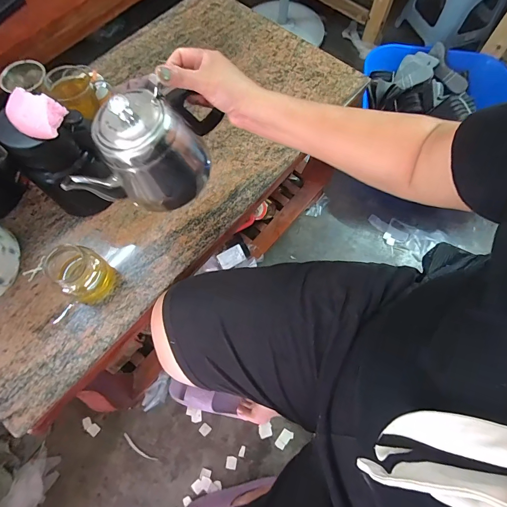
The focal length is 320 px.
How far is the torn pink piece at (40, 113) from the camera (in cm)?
41.0
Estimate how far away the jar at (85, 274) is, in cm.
48.4
